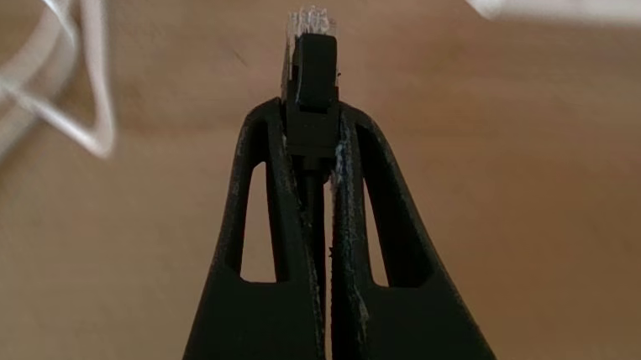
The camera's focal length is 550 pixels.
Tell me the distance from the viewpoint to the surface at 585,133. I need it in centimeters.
22.4 cm from the camera.
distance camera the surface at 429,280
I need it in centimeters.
It's roughly 8.7 cm from the lens.
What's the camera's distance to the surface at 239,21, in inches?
Looks like 7.2 in.
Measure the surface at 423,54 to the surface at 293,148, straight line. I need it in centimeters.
That's roughly 11.2 cm.
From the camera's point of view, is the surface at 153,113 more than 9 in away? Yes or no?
No.
